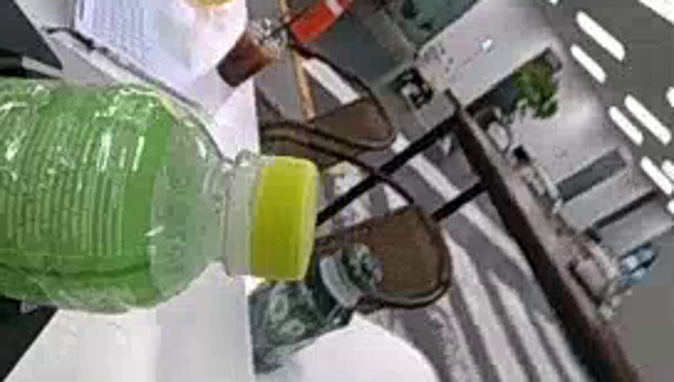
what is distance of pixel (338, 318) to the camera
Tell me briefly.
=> Depth: 42.5cm.
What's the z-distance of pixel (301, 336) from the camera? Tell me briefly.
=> Looks like 42.0cm.
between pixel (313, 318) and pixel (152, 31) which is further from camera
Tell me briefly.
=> It would be pixel (152, 31).
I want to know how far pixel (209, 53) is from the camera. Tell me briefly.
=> Approximately 106.2cm.
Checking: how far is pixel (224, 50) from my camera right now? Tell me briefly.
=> I'd say 113.4cm.
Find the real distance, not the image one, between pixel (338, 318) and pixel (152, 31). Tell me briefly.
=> It's about 70.3cm.
